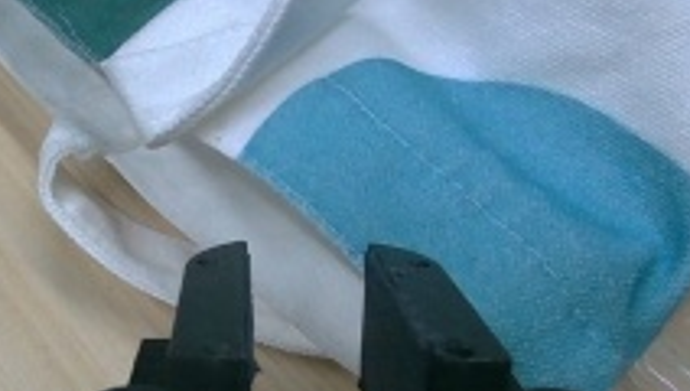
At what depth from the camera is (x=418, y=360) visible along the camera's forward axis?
0.256 feet

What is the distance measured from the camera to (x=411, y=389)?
0.080 meters

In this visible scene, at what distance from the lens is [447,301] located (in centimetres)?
8.8

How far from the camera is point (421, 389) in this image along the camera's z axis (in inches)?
3.04

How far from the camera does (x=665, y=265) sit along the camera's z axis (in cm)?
13.9

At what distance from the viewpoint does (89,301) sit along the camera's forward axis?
0.174 metres

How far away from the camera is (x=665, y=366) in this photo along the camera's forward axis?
0.545ft

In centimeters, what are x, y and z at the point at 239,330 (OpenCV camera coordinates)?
(-1.2, 1.5, 7.9)

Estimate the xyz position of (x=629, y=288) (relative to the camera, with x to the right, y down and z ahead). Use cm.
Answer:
(4.5, 1.5, 12.0)

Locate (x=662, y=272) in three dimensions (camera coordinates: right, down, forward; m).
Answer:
(0.057, 0.014, 0.138)

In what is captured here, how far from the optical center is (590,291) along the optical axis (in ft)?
0.366

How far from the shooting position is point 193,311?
8.4cm

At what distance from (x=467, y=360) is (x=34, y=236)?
14.8 centimetres
